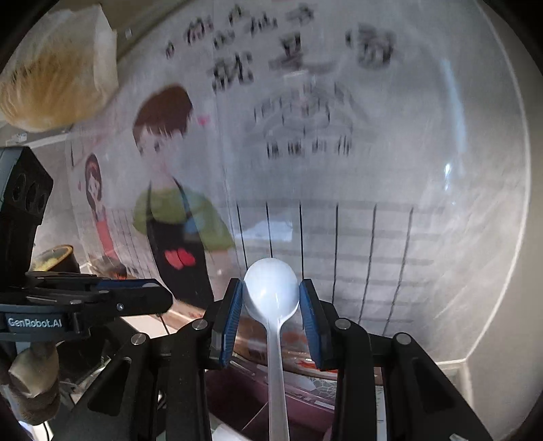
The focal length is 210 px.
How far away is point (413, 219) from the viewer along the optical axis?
180mm

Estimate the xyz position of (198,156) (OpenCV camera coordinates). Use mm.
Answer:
(-98, -101, 260)

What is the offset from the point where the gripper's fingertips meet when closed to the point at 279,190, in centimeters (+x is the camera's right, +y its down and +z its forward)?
(0.9, -8.2, 10.2)

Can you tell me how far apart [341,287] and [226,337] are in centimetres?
19.6

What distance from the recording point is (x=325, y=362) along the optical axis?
0.217ft

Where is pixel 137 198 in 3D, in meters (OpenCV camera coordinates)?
(-0.264, -0.064, 0.353)

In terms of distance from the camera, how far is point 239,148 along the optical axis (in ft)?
0.763

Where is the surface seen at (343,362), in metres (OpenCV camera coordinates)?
(0.026, 0.047, 0.061)

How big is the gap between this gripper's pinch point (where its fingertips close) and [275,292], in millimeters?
14

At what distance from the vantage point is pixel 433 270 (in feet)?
0.603

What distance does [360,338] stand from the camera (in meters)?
0.069

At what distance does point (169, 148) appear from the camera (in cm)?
27.7

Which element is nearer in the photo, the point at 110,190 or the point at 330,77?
the point at 330,77

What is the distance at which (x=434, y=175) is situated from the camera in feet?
0.511

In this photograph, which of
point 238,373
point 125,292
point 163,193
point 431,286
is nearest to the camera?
point 125,292

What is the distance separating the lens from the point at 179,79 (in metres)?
0.229

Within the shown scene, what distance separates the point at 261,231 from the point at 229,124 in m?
0.139

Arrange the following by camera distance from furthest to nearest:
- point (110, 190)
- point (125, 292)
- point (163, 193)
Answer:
1. point (110, 190)
2. point (163, 193)
3. point (125, 292)

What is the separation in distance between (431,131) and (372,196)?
97 mm

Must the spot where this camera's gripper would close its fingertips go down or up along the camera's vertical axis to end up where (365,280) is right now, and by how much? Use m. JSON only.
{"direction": "down", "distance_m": 0.022}

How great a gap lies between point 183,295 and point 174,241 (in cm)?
12.6

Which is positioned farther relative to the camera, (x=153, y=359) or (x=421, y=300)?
(x=421, y=300)

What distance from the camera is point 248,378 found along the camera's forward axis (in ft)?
0.748

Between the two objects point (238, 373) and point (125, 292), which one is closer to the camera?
point (125, 292)

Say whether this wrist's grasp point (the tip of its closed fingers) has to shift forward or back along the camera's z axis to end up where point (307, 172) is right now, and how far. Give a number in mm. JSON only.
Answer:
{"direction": "forward", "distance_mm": 82}

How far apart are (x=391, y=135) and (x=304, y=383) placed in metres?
0.390

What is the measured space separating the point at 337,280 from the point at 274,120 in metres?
0.198
